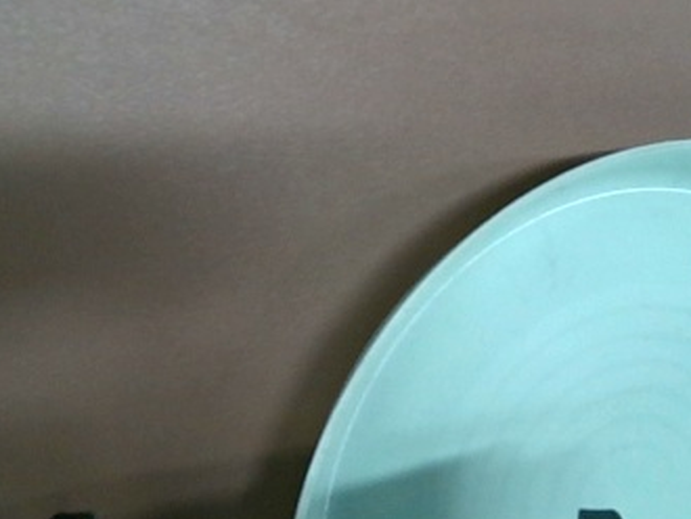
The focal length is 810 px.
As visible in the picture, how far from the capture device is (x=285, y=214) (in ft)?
0.528

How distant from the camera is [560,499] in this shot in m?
0.195

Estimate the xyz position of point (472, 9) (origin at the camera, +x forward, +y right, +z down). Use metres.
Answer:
(0.166, 0.026, -0.052)

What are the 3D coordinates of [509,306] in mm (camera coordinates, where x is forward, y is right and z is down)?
(179, 37, 10)

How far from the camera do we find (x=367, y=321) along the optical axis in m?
0.171

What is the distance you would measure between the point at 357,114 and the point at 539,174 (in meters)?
0.045

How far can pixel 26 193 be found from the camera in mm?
146

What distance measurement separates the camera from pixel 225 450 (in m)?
0.167

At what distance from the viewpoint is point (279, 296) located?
0.537ft

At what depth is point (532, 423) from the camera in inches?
7.38

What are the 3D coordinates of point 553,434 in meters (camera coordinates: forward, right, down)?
(0.190, 0.049, 0.041)

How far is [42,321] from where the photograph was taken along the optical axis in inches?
5.93

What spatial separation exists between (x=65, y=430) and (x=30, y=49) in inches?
2.75

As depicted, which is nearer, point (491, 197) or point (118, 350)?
point (118, 350)

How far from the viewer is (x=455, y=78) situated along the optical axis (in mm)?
167

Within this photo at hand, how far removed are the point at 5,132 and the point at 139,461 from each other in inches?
2.62

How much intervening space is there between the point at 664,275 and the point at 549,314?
0.106 ft

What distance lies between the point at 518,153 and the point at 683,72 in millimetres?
48

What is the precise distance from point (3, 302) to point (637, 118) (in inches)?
5.49

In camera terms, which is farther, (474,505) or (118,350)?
(474,505)
